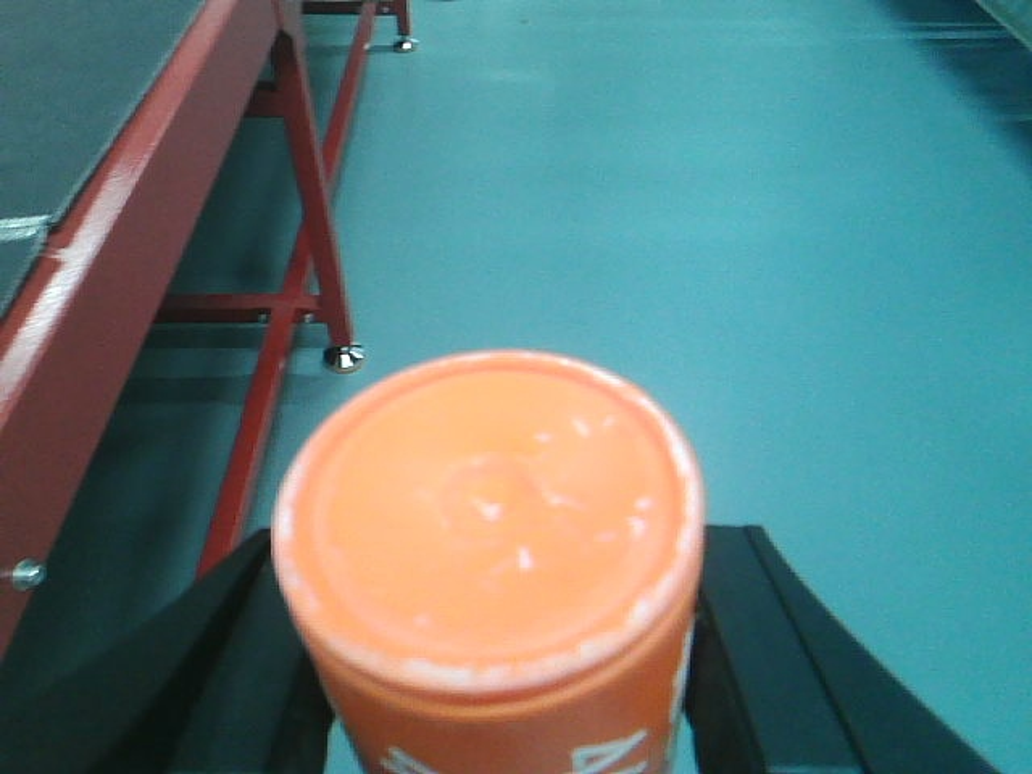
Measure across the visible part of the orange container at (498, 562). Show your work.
Actual size ≈ 5.0 cm
Opposite edges: (274, 562), (700, 562)
Apparent size = 700 - 274 = 426 px
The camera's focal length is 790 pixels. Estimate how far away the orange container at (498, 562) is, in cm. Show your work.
Depth = focal length * actual size / apparent size = 790 * 5.0 / 426 = 9.3 cm
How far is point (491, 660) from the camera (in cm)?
8.4
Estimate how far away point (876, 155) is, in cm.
200.9
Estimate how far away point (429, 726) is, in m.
0.10
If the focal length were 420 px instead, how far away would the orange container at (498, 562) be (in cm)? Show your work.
Depth = focal length * actual size / apparent size = 420 * 5.0 / 426 = 4.9 cm
